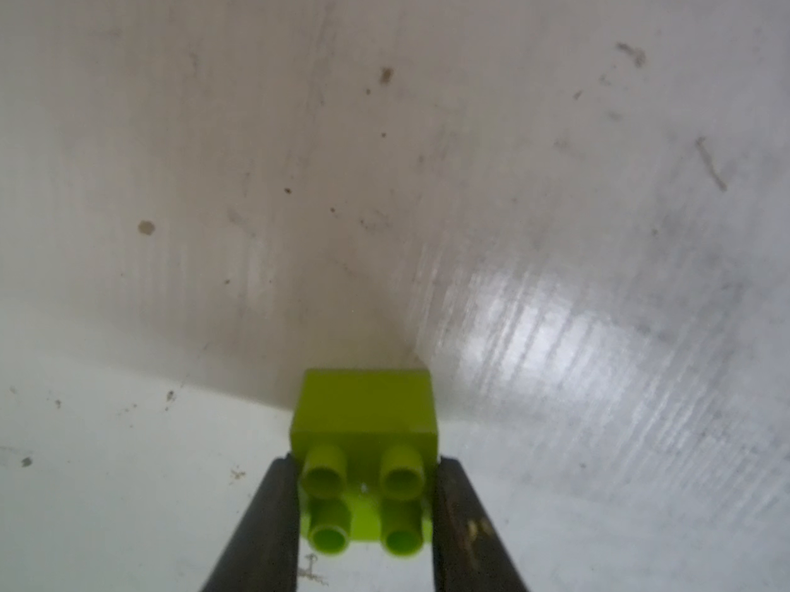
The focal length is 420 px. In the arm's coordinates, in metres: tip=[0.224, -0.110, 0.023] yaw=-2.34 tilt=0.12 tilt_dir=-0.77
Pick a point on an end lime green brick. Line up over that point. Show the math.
End lime green brick: pixel (365, 438)
Spot straight below the gripper: (366, 481)
Gap right in the picture ≈ 0.000 m
Gap up in the picture ≈ 0.015 m
Picture right, in the arm's axes = (cos(yaw), sin(yaw)) = (cos(-2.34), sin(-2.34)) = (-0.696, -0.718)
Picture up, in the arm's axes = (-sin(yaw), cos(yaw)) = (0.718, -0.696)
Move = gap right * picture right + gap up * picture up = 0.000 * (-0.696, -0.718) + 0.015 * (0.718, -0.696) = (0.011, -0.010) m
Target = tip + move = (0.224, -0.110) + (0.011, -0.010) = (0.235, -0.120) m
Distance to move = sqrt(0.011^2 + (-0.010)^2) = 0.015 m
Lined up already (within 0.02 m)? 0.015 < 0.02, so yes
